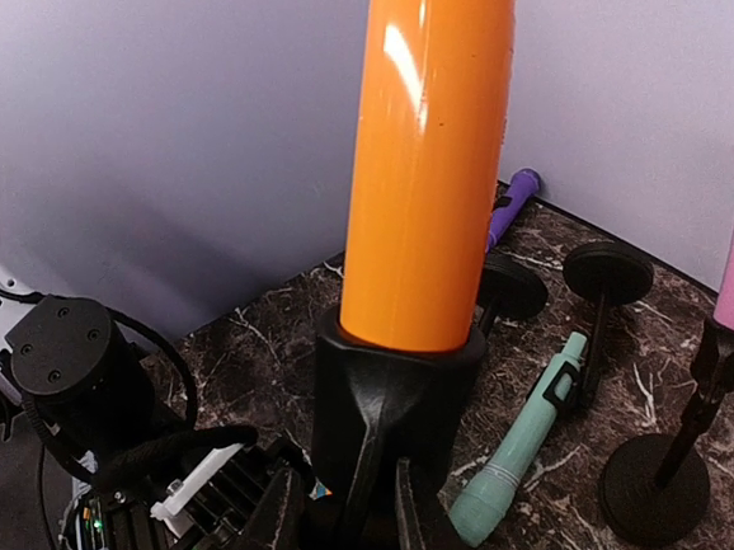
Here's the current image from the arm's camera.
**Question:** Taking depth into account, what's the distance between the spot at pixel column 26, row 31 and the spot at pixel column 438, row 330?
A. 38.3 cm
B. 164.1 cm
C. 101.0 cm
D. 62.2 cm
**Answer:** D

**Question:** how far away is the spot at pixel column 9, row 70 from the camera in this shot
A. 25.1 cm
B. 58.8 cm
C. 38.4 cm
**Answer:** C

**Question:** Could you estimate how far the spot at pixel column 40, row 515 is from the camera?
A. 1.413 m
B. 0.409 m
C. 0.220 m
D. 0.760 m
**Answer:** B

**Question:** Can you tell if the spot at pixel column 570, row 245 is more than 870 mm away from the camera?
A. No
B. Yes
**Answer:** A

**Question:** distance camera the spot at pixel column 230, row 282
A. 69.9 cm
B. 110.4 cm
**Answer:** A

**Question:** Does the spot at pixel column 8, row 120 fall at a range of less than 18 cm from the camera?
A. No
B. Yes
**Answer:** A

